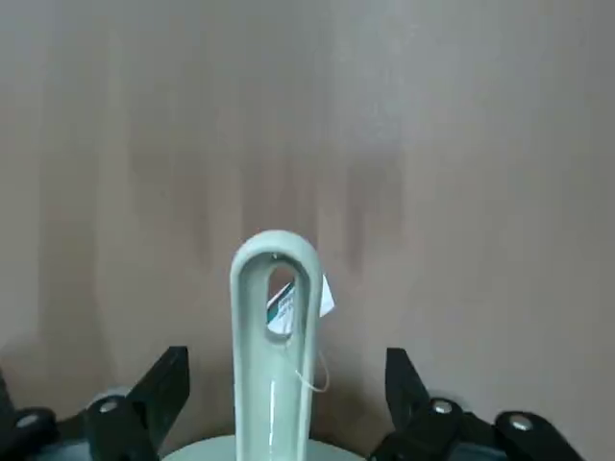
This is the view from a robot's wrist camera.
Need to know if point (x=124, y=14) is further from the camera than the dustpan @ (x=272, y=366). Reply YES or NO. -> YES
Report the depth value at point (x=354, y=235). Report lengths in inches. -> Approximately 8 in.
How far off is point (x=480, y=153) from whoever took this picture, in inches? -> 8 in, roughly.
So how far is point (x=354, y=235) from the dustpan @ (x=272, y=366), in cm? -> 9 cm or so.
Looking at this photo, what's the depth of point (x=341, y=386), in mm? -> The camera is 225 mm from point (x=341, y=386).
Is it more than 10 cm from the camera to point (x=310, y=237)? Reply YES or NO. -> YES
